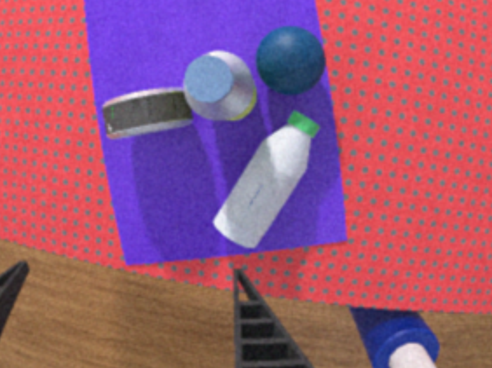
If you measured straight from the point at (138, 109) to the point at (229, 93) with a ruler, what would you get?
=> approx. 10.3 centimeters
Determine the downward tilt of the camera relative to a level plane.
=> approx. 80°
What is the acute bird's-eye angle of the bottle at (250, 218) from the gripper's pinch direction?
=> approx. 59°
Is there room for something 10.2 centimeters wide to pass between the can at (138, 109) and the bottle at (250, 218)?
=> no
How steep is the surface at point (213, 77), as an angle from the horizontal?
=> approx. 0°
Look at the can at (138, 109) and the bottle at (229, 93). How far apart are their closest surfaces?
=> approx. 1.0 centimeters
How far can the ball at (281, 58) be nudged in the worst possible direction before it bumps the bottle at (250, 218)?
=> approx. 1.5 centimeters
